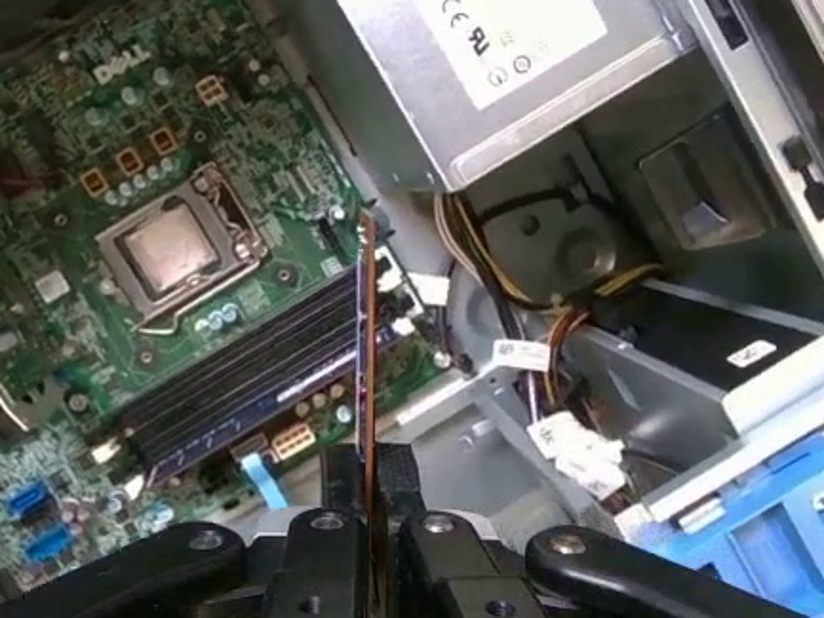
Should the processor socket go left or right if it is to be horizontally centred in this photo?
right

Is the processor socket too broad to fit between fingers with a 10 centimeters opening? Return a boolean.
false

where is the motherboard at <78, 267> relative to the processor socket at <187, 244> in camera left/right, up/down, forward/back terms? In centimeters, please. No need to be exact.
left: 5, down: 1, forward: 0

